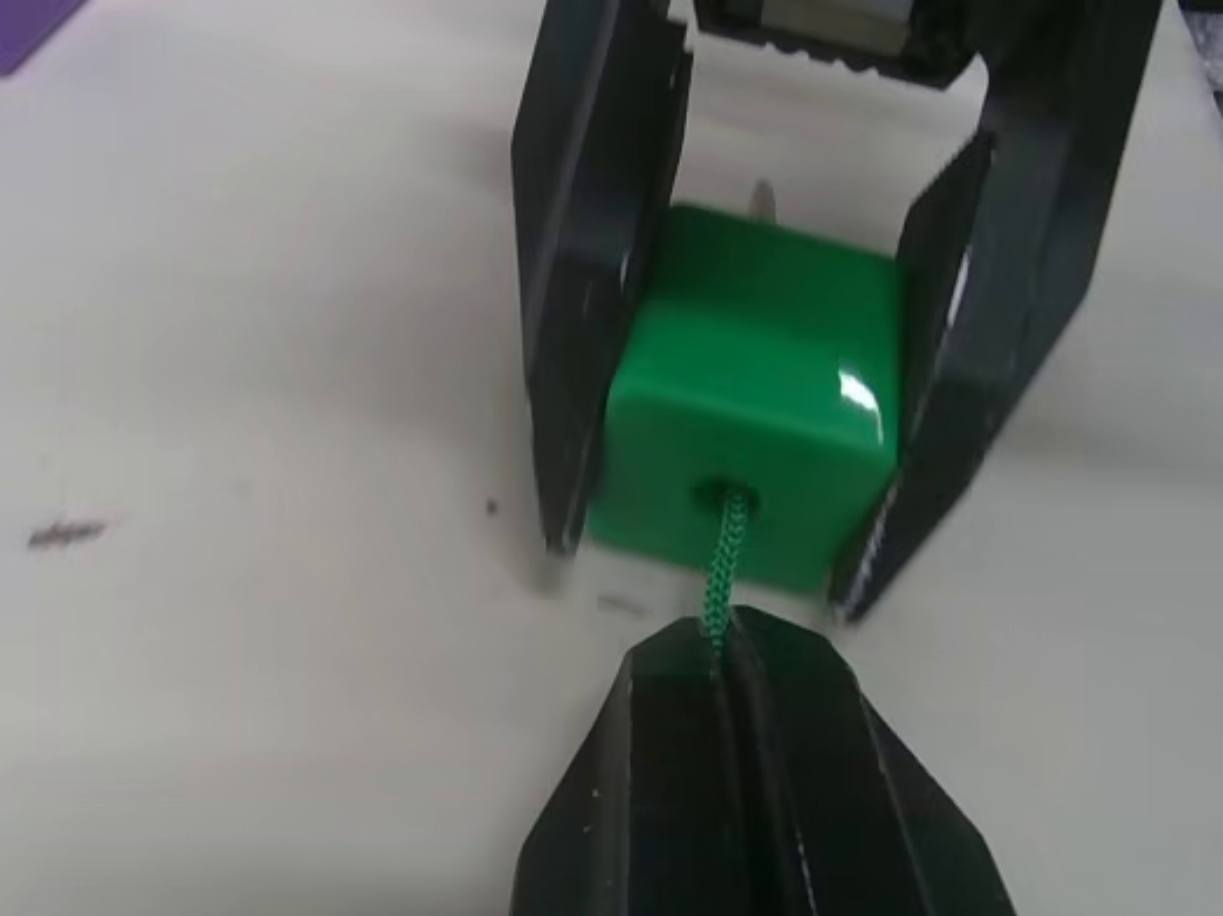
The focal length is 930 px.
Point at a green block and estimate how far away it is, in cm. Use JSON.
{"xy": [757, 380], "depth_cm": 9.3}
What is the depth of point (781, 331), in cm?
9.7
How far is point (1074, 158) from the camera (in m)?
0.087
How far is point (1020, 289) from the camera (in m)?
0.088
